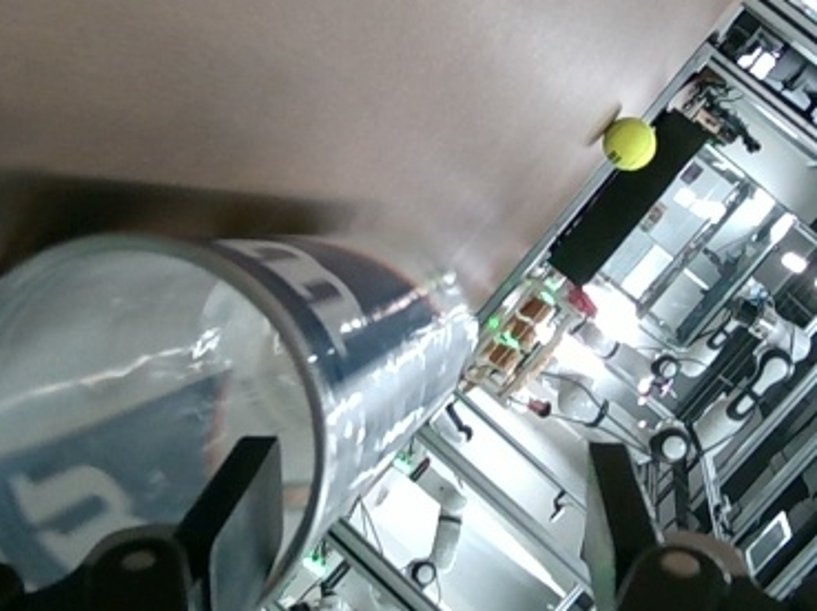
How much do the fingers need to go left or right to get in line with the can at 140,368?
Left by 7.4 centimeters.
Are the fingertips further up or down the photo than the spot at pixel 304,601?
Up.
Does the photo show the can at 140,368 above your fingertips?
Yes.
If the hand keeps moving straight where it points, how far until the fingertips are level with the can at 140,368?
4.5 centimeters.
